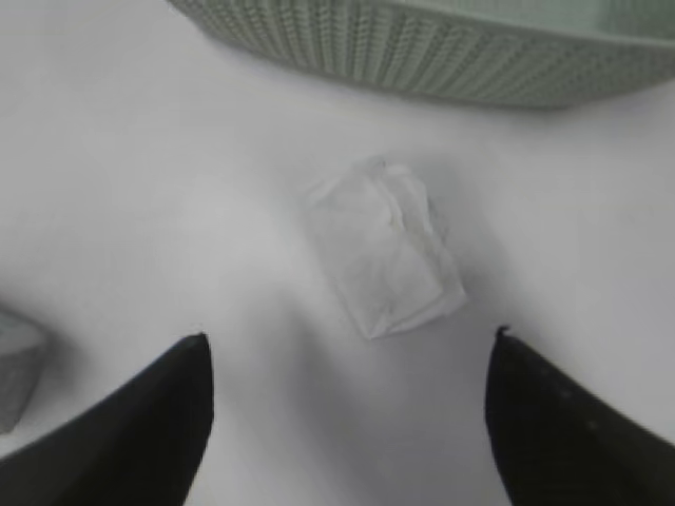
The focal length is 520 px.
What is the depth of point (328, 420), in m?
0.207
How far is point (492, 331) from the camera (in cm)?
21.2
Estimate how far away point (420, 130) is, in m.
0.216
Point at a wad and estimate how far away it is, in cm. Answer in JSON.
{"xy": [385, 258], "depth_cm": 19.5}
